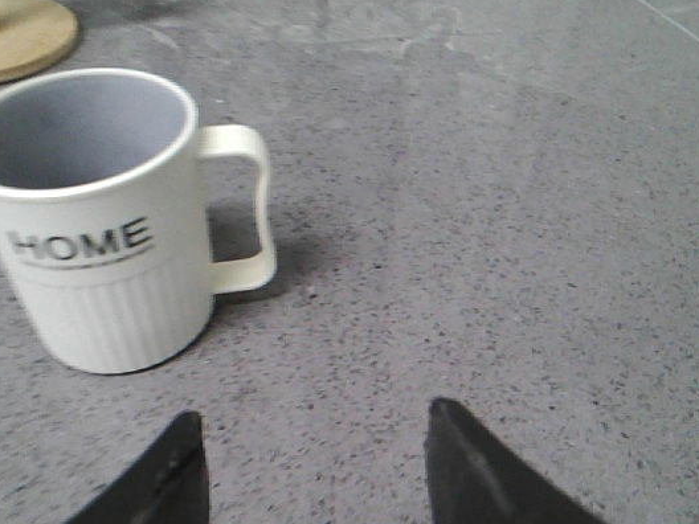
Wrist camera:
depth of the cup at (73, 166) - 0.26 m
vertical aim offset for the cup, gripper frame - Up: 0.02 m
lateral correction for the cup - Left
